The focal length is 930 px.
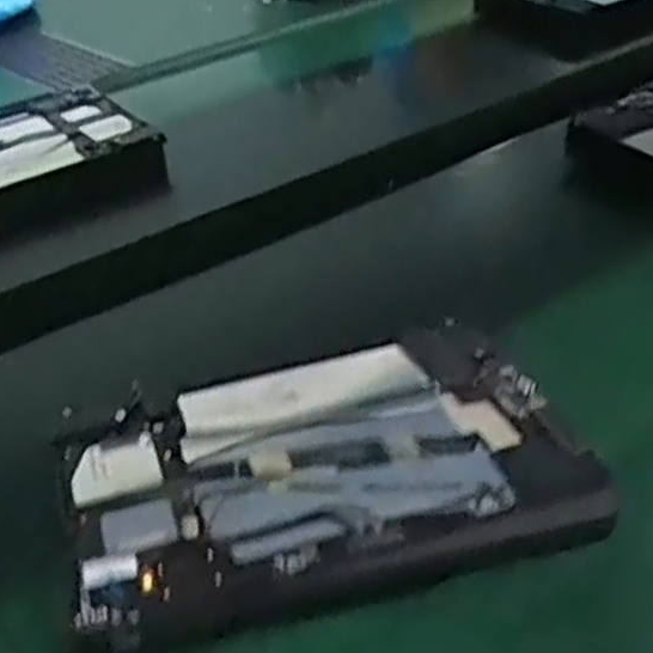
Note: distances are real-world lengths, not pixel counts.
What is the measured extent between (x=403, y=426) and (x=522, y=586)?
99mm

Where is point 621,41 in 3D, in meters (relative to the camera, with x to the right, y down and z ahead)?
(0.318, -0.307, 0.996)

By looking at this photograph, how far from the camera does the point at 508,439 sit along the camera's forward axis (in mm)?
457

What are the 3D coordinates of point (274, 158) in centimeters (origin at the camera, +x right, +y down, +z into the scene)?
(-7.3, -23.5, 129.6)

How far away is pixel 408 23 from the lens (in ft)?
4.00

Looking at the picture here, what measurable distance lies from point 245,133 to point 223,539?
93.9cm

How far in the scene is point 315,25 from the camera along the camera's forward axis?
109.3cm

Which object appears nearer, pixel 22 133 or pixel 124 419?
pixel 124 419

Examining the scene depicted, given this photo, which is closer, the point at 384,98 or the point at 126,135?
the point at 126,135

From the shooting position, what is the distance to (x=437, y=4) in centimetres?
111.3

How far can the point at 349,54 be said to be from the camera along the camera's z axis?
110.6cm

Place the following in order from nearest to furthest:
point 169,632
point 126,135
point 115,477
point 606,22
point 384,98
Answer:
point 169,632 → point 115,477 → point 126,135 → point 606,22 → point 384,98

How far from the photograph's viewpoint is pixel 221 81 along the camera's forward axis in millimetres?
1232

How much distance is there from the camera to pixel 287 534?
41.1cm

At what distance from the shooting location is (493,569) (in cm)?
40.8

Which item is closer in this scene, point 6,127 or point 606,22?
point 6,127

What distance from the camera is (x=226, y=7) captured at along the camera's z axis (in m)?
1.18

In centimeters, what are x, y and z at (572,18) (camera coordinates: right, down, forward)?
(26.6, -33.3, 99.6)

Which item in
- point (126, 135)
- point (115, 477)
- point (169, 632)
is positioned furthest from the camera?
point (126, 135)

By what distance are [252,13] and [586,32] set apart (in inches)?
16.62

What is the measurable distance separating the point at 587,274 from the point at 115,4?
721 millimetres

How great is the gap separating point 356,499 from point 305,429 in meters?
0.05

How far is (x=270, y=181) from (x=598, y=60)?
1.643 ft
